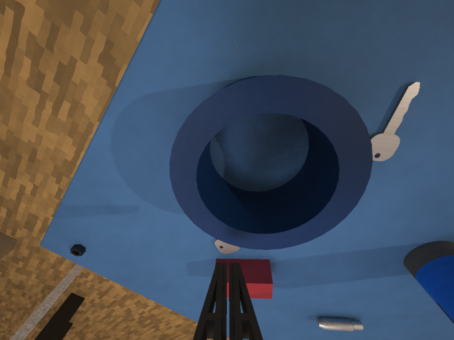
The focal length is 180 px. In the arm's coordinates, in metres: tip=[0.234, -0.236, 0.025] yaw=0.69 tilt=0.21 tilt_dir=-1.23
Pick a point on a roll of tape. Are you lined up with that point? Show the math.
Roll of tape: at (290, 203)
Where the gripper would land: (230, 237)
Offset right in the picture ≈ 0.043 m
Offset up in the picture ≈ 0.013 m
Picture right, in the arm's axes = (cos(yaw), sin(yaw)) = (cos(0.69), sin(0.69)) = (0.771, 0.637)
Picture up, in the arm's axes = (-sin(yaw), cos(yaw)) = (-0.637, 0.771)
Move = offset right × picture right + offset up × picture up = 0.043 × (0.771, 0.637) + 0.013 × (-0.637, 0.771) = (0.025, 0.037) m
New position = tip + move = (0.234, -0.236) + (0.025, 0.037) = (0.259, -0.199) m
Length of the move = √(0.025² + 0.037²) = 0.045 m
Lined up (within 0.02 m)? 0.045 ≥ 0.02, so no
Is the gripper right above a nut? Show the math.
Nut: at (77, 250)
Where the gripper would land: (230, 237)
Offset right in the picture ≈ -0.178 m
Offset up in the picture ≈ -0.082 m
Picture right, in the arm's axes = (cos(yaw), sin(yaw)) = (cos(0.69), sin(0.69)) = (0.771, 0.637)
Picture up, in the arm's axes = (-sin(yaw), cos(yaw)) = (-0.637, 0.771)
Move = offset right × picture right + offset up × picture up = -0.178 × (0.771, 0.637) + (-0.082) × (-0.637, 0.771) = (-0.085, -0.177) m
New position = tip + move = (0.234, -0.236) + (-0.085, -0.177) = (0.149, -0.413) m
Length of the move = √((-0.085)² + (-0.177)²) = 0.196 m
Lined up (within 0.02 m)? 0.196 ≥ 0.02, so no
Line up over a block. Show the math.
Block: at (253, 276)
Where the gripper would land: (230, 237)
Offset right in the picture ≈ 0.023 m
Offset up in the picture ≈ -0.087 m
Picture right, in the arm's axes = (cos(yaw), sin(yaw)) = (cos(0.69), sin(0.69)) = (0.771, 0.637)
Picture up, in the arm's axes = (-sin(yaw), cos(yaw)) = (-0.637, 0.771)
Move = offset right × picture right + offset up × picture up = 0.023 × (0.771, 0.637) + (-0.087) × (-0.637, 0.771) = (0.073, -0.052) m
New position = tip + move = (0.234, -0.236) + (0.073, -0.052) = (0.307, -0.288) m
Length of the move = √(0.073² + (-0.052)²) = 0.090 m
Lined up already (within 0.02 m)? 0.090 ≥ 0.02, so no
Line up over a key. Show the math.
Key: at (387, 136)
Where the gripper would land: (230, 237)
Offset right in the picture ≈ 0.107 m
Offset up in the picture ≈ 0.058 m
Picture right, in the arm's axes = (cos(yaw), sin(yaw)) = (cos(0.69), sin(0.69)) = (0.771, 0.637)
Picture up, in the arm's axes = (-sin(yaw), cos(yaw)) = (-0.637, 0.771)
Move = offset right × picture right + offset up × picture up = 0.107 × (0.771, 0.637) + 0.058 × (-0.637, 0.771) = (0.046, 0.113) m
New position = tip + move = (0.234, -0.236) + (0.046, 0.113) = (0.280, -0.123) m
Length of the move = √(0.046² + 0.113²) = 0.122 m
Lined up already (within 0.02 m)? 0.122 ≥ 0.02, so no
